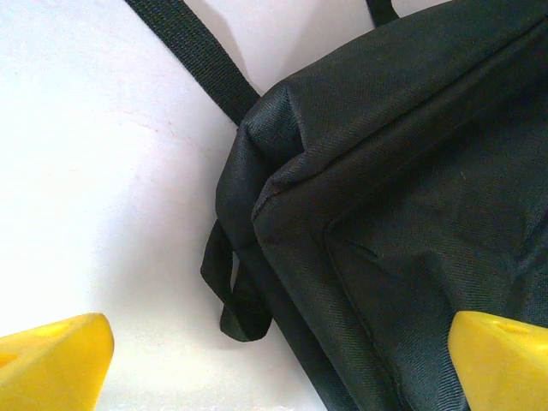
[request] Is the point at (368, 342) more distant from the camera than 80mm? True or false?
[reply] True
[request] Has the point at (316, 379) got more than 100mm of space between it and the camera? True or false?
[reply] True
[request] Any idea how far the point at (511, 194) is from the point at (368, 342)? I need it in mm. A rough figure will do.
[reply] The point at (368, 342) lies at a distance from the point at (511, 194) of about 116mm.
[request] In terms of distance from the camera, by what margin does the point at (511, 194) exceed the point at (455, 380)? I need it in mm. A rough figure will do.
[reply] The front-to-back separation from the point at (455, 380) back to the point at (511, 194) is 25mm.
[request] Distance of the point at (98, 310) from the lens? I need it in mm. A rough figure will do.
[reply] The camera sees the point at (98, 310) at a depth of 167mm.
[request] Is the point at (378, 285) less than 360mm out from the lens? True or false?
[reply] True
